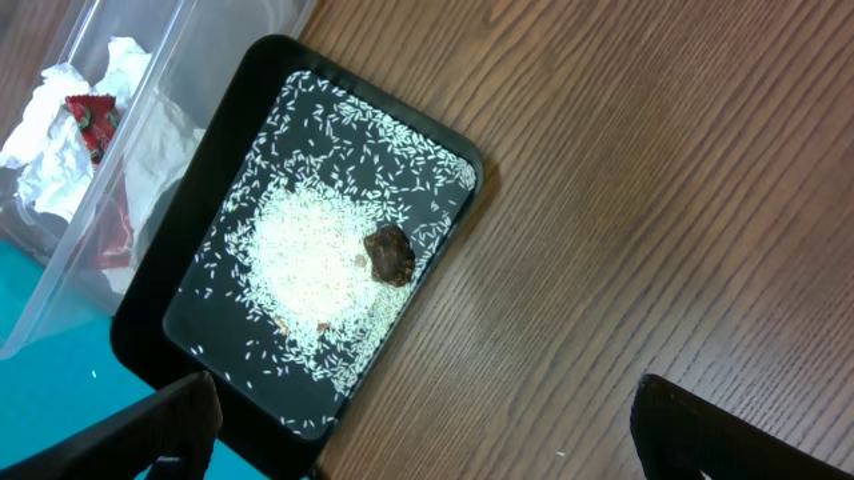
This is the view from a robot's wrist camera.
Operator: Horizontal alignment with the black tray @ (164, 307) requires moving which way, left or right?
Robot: left
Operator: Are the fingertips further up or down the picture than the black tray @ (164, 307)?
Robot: down
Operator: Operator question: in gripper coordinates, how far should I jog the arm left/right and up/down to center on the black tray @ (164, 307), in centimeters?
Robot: left by 21.5, down by 12.8
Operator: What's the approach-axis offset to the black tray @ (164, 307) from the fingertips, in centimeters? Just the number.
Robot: 22.5
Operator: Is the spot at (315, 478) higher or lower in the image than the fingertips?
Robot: lower
